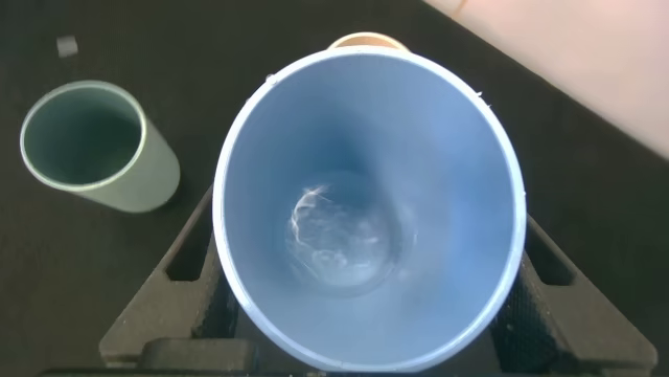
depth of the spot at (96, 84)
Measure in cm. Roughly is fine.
21cm

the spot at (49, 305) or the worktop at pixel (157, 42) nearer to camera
the spot at (49, 305)

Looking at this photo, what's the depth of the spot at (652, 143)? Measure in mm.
402mm

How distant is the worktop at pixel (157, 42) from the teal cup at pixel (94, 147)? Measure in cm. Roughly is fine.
13cm

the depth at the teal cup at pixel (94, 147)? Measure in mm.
279mm

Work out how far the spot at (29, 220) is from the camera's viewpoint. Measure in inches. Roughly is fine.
11in

